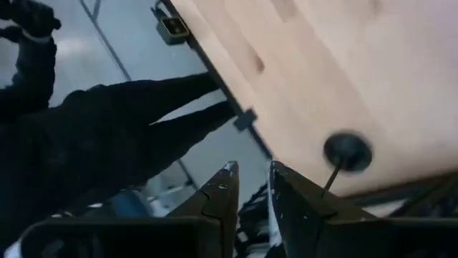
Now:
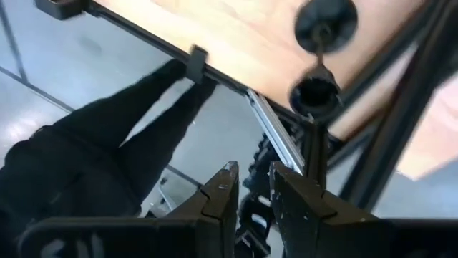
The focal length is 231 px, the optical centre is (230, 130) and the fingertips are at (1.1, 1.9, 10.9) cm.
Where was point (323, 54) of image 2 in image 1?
[340, 170]
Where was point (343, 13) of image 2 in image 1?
[357, 156]
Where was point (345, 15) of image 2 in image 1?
[358, 157]
